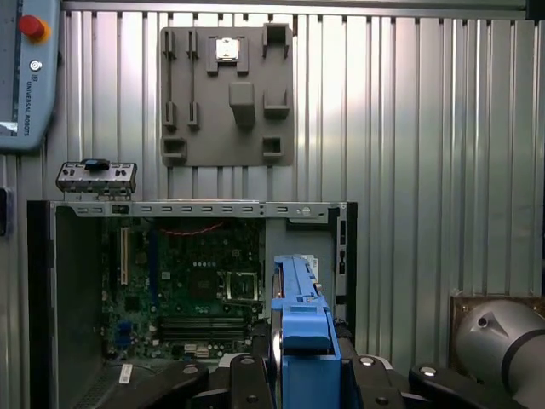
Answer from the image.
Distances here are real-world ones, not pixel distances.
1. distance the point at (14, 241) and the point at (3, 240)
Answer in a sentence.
The distance of the point at (14, 241) from the point at (3, 240) is about 0.017 meters.
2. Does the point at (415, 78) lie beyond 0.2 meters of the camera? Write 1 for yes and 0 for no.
1
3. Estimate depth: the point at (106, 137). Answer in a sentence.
The point at (106, 137) lies at roughly 0.531 meters from the camera.
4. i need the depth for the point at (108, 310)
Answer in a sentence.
From the viewpoint of this photo, the point at (108, 310) is 0.517 meters away.
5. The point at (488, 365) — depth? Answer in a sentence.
The point at (488, 365) has a depth from the camera of 0.487 meters.
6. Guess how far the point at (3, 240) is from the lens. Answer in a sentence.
The distance between the lens and the point at (3, 240) is 0.528 meters.
